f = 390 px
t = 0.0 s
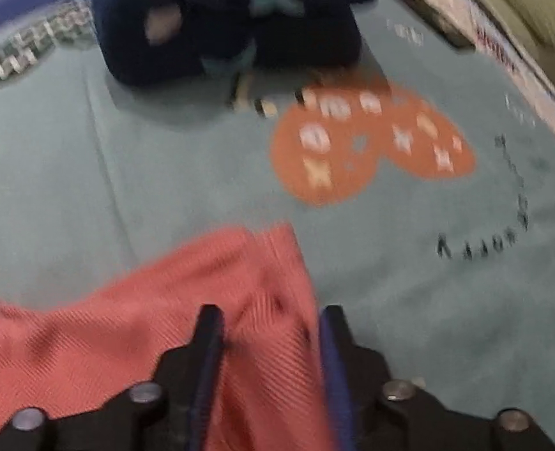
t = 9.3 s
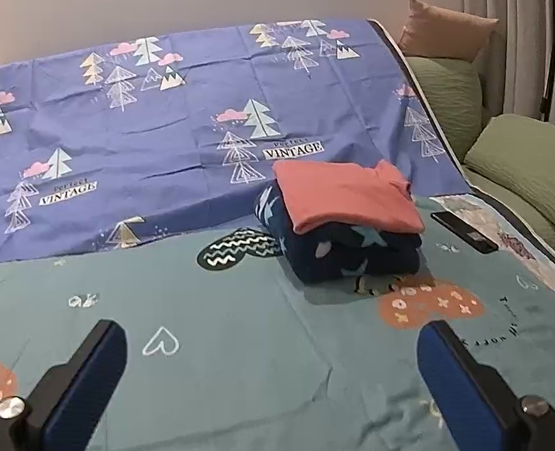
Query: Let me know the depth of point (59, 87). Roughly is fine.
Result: 105 centimeters.
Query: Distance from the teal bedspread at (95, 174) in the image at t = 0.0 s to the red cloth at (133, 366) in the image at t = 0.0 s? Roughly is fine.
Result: 12 centimeters.
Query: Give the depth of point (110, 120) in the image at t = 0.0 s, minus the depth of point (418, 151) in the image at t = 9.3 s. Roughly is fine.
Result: -89 centimeters.
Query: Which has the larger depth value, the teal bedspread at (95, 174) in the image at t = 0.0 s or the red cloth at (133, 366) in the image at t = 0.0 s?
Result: The teal bedspread.
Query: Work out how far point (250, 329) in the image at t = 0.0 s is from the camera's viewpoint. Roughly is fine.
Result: 15 centimeters.
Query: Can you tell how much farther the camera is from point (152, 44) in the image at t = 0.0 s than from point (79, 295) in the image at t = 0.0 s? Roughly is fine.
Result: 6 centimeters.
